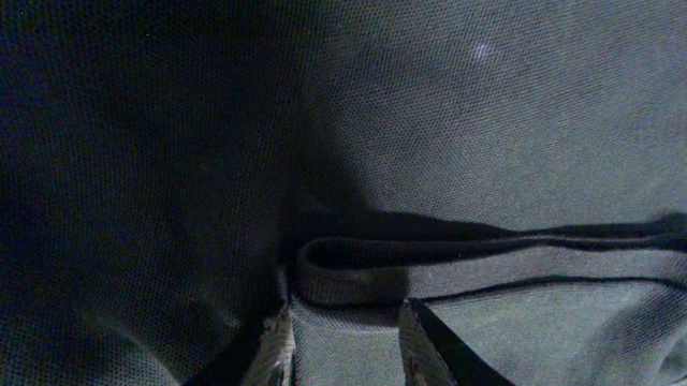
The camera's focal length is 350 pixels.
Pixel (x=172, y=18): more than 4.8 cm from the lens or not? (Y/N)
Y
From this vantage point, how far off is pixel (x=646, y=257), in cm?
12.2
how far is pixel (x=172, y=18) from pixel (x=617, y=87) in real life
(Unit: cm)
12.1
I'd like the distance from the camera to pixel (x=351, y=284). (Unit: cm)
9.8
